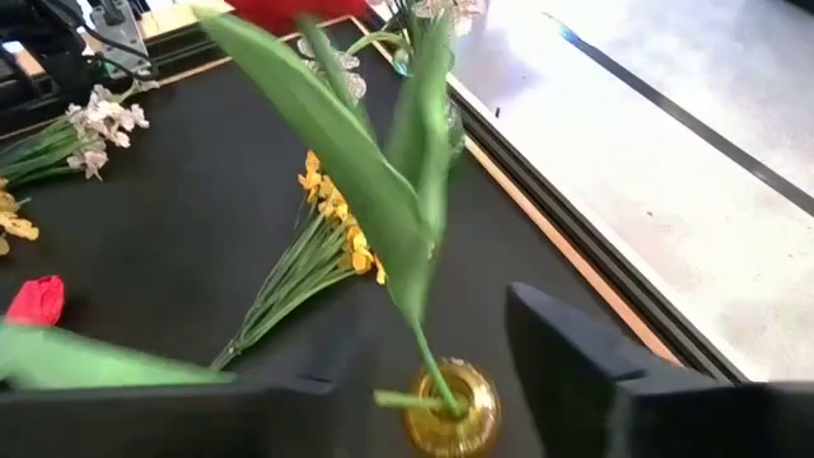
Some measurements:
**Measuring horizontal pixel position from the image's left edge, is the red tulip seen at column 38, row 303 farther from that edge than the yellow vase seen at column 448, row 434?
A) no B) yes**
A

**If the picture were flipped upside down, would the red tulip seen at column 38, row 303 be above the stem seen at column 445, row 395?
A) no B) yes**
A

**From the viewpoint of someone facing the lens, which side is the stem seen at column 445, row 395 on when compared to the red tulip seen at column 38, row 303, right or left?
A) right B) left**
B

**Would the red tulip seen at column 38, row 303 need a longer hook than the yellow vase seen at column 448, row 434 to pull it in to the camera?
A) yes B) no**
A

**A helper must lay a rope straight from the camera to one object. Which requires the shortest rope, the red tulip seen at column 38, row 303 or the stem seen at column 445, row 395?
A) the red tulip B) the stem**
B

